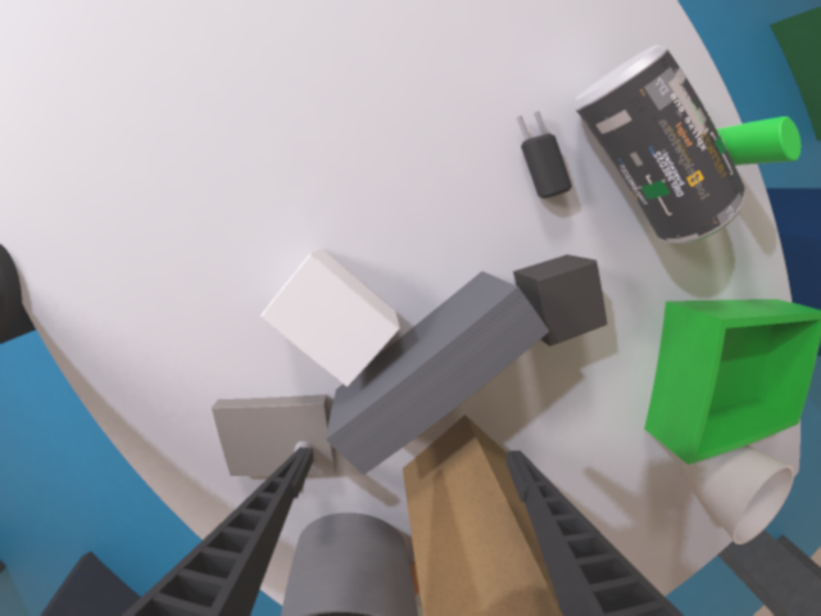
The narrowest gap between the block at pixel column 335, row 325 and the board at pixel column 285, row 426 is 29 millimeters.
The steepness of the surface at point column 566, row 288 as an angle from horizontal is 0°.
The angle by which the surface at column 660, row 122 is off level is 33°.
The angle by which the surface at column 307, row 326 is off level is 0°.
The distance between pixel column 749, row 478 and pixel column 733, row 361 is 112 millimeters.
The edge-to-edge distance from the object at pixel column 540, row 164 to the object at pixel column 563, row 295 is 40 millimeters.
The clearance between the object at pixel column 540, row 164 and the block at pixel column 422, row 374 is 59 millimeters.
